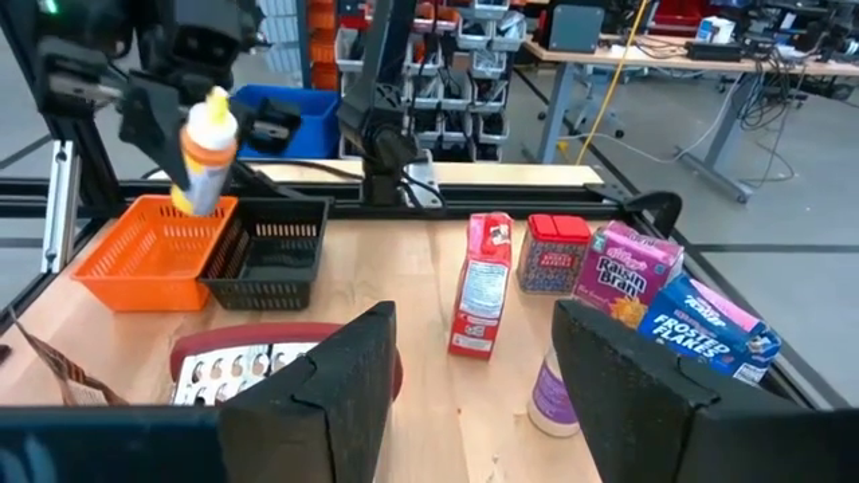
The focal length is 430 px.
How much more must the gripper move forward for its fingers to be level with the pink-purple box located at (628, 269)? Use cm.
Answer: 26.7 cm
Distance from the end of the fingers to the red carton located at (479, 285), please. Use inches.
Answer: 10.5 in
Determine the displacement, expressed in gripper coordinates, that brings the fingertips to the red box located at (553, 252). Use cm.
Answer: 12.6 cm to the right, then 12.5 cm down, then 35.7 cm forward
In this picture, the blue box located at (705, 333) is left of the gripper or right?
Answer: Right
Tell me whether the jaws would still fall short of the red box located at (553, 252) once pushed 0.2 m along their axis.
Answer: Yes
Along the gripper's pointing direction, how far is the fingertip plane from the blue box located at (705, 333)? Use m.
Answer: 0.189 m
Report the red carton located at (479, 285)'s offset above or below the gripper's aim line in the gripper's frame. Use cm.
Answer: 11.0 cm down
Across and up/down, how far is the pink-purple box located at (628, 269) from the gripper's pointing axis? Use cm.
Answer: 17.0 cm to the right, then 10.5 cm down
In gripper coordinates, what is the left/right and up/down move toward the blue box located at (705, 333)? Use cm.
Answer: 19.9 cm to the right, then 12.5 cm down
